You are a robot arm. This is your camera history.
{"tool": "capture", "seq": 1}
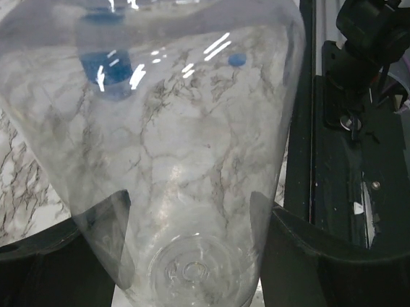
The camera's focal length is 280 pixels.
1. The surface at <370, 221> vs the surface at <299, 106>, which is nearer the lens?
The closer one is the surface at <370, 221>.
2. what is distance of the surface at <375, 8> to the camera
About 33.6 cm.
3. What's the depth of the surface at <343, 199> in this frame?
Approximately 34.8 cm.
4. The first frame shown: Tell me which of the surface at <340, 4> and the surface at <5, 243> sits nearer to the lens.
The surface at <5, 243> is closer to the camera.
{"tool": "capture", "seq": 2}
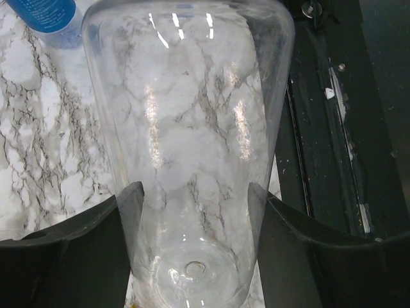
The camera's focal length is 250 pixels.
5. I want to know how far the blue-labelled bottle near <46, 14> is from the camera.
Roughly 27.8 cm.
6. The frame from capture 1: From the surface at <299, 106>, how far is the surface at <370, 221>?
Looks like 19.0 cm.
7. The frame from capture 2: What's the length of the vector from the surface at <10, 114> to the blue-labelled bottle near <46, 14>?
They're about 13.7 cm apart.
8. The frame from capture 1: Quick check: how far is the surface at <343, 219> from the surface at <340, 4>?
They're about 48.3 cm apart.
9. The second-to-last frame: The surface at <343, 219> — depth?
The depth is 33.4 cm.
